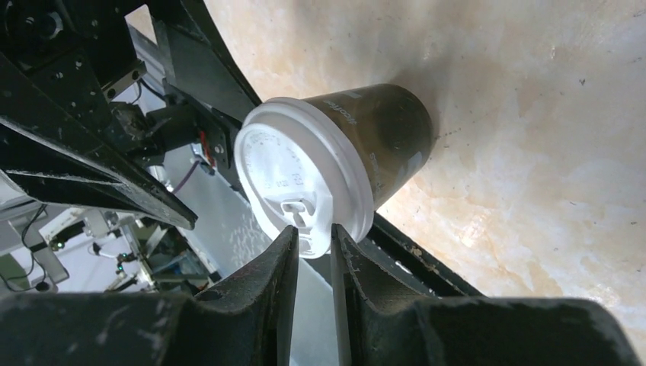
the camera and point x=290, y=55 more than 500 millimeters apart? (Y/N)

N

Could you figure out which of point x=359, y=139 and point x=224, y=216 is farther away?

point x=224, y=216

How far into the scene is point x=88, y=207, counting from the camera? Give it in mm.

165

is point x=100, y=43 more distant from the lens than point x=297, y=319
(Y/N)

N

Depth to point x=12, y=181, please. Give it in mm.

148

